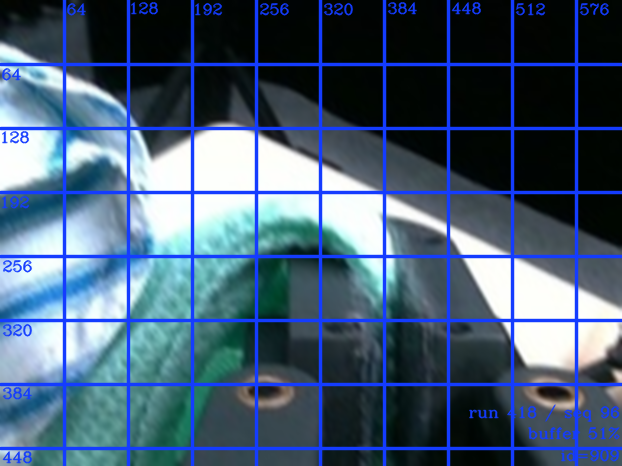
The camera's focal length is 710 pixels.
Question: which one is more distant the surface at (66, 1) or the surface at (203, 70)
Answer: surface at (66, 1)

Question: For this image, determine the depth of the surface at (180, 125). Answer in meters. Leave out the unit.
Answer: 1.92

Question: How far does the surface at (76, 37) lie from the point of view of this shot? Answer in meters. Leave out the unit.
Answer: 2.32

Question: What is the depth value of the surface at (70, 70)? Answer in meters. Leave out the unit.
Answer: 2.15

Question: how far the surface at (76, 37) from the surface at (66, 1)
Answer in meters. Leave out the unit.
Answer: 0.23

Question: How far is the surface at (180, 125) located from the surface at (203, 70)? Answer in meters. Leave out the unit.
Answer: 0.22

